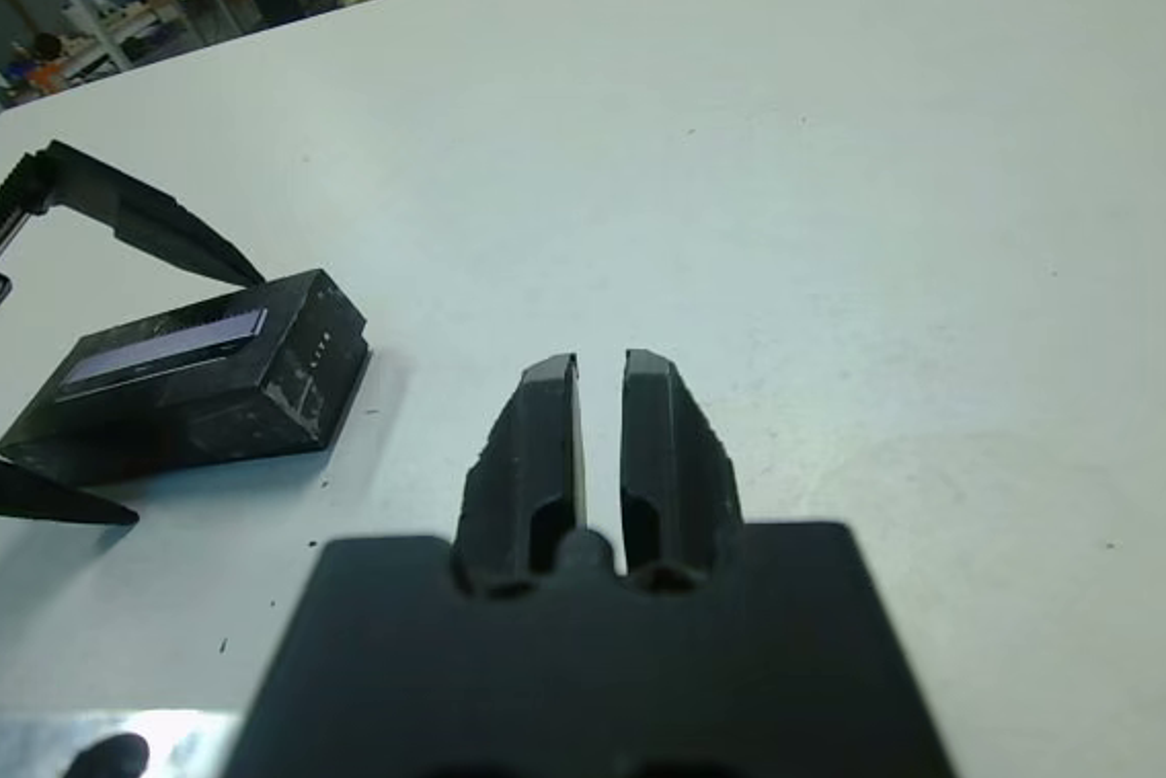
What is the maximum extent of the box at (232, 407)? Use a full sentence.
Along its longest axis, the box at (232, 407) measures 11.7 cm.
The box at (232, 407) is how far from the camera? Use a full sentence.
Looking through the camera, the box at (232, 407) is about 18.4 cm away.
